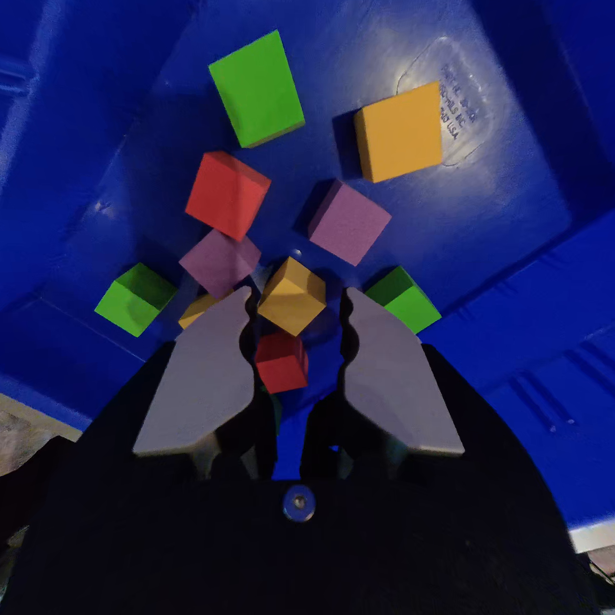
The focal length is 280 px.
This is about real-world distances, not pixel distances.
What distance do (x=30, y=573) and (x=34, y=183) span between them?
0.120 m

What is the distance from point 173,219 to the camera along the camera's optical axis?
14.2 cm

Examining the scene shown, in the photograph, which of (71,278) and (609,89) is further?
(71,278)

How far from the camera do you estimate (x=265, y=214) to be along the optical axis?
141 millimetres

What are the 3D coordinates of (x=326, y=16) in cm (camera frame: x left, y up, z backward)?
(-0.7, 10.7, -10.4)

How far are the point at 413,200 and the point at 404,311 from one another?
53 millimetres

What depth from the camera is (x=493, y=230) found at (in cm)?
14.4

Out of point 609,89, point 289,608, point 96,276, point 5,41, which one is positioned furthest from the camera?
point 96,276

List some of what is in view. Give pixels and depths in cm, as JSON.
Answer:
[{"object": "bin wall", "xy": [508, 301], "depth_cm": 14.8}, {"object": "yellow cube", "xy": [290, 295], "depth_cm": 13.3}, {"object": "blue bin", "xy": [73, 156], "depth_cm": 10.7}]

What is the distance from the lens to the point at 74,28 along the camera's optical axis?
74 mm

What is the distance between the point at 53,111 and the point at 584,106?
0.636ft

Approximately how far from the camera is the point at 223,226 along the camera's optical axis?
0.387 feet

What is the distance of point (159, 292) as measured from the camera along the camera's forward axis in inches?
5.90

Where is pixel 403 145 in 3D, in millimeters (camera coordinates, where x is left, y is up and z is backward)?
(-34, 59, -103)

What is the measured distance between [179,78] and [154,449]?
0.445ft

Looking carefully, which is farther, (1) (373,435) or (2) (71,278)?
(2) (71,278)

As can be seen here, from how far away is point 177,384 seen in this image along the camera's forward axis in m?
0.076

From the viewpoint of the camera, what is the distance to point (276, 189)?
0.441 ft
